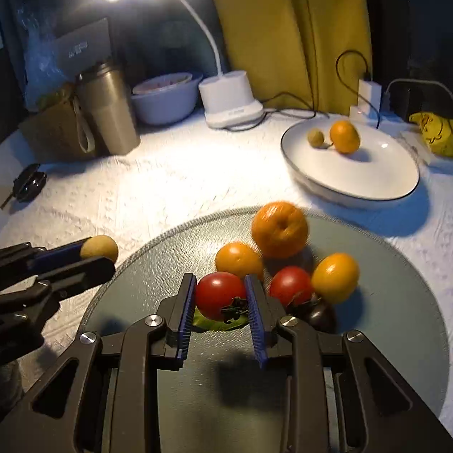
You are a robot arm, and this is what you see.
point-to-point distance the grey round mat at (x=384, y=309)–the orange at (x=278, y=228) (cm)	10.7
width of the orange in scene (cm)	4.1
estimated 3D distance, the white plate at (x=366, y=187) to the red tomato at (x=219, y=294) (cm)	20.5
